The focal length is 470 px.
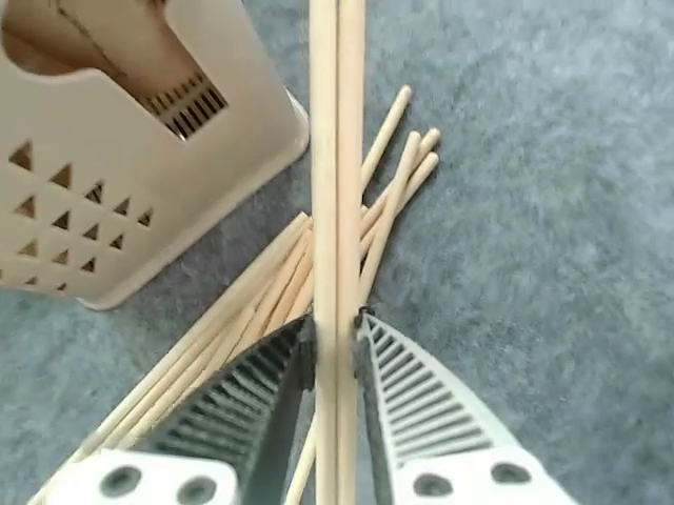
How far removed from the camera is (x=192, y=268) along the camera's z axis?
22.5 centimetres

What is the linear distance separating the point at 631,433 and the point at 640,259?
0.065 meters

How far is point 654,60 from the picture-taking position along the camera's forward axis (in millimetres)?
202

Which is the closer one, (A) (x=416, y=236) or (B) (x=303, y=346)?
(B) (x=303, y=346)

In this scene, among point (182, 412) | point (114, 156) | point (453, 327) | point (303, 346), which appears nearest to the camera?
point (182, 412)

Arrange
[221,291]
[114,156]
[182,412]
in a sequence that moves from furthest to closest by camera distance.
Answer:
[221,291] > [114,156] > [182,412]

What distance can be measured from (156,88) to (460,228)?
5.07 inches

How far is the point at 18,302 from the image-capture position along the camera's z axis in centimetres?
24.3

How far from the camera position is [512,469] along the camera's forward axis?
0.251 ft

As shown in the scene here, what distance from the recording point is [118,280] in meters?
0.220

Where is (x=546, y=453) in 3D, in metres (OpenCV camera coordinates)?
(0.077, 0.075, 0.176)

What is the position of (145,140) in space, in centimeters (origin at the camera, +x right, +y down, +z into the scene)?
(-6.5, -3.8, 16.2)

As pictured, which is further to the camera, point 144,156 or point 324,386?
point 144,156

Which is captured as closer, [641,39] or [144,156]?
[144,156]

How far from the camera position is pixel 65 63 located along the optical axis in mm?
133

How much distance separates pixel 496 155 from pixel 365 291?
8.2cm

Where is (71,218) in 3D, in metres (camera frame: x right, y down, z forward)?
(-0.094, -0.012, 0.169)

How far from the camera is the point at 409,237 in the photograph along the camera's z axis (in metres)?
0.207

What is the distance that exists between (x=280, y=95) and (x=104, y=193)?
0.079 m

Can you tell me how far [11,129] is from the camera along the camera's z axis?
0.128 m

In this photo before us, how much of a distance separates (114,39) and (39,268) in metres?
0.094

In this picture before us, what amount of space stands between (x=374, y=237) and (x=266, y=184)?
0.060m

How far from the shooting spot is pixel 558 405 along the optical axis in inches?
7.05
